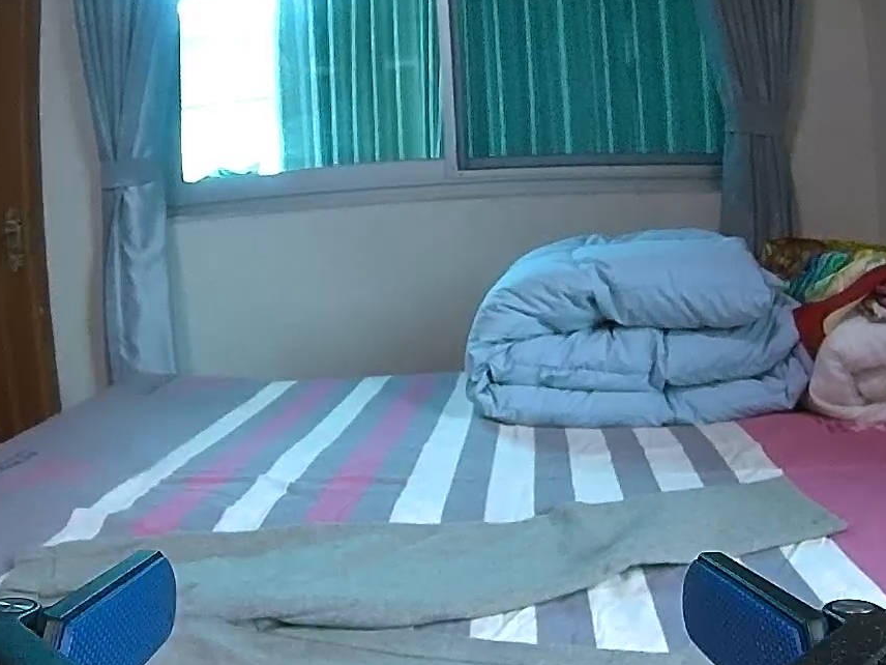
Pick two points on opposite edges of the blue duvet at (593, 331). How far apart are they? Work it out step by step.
True size: about 50.9 cm
Endpoints: (468, 340), (792, 319)
Size in the image = sqrt((792 - 468)^2 + (340 - 319)^2) = 325 px
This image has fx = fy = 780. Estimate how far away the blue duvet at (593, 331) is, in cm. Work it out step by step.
Depth = focal length * true size / size in the image = 780 * 50.9 / 325 = 122.2 cm
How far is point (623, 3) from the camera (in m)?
1.922
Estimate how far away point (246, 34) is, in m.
2.046
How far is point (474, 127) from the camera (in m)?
2.031
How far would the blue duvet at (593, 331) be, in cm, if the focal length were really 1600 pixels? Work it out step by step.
Depth = focal length * true size / size in the image = 1600 * 50.9 / 325 = 250.6 cm
